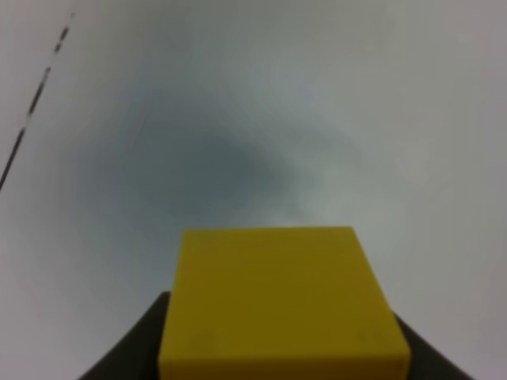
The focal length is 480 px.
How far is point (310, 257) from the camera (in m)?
0.106
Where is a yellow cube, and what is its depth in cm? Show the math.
Position in the image: (281, 304)
Opposite edges: (169, 303), (386, 303)
Size in pixels = 386 - 169 = 217 px
True size ≈ 4.5 cm
Distance = focal length · true size / size in pixels = 480 · 4.5 / 217 = 10.0 cm
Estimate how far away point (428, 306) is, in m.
0.231
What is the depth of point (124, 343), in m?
0.095
